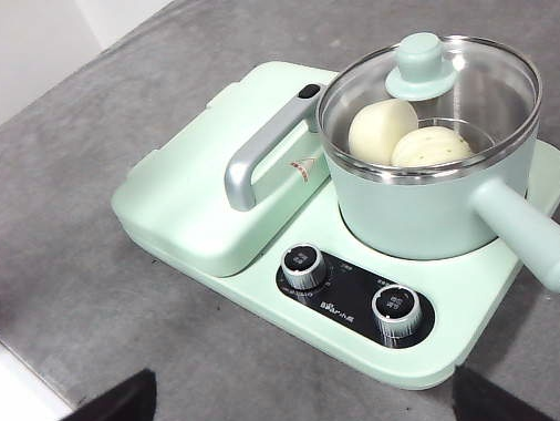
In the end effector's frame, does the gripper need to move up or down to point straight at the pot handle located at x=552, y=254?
down
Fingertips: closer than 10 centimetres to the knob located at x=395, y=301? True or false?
false
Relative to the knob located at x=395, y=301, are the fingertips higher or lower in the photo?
lower
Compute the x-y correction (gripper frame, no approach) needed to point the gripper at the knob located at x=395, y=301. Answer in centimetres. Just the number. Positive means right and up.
[6.5, -7.8]
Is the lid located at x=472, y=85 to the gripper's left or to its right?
right
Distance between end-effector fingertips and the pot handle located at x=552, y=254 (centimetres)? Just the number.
21.7
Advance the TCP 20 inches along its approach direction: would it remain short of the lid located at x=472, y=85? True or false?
false
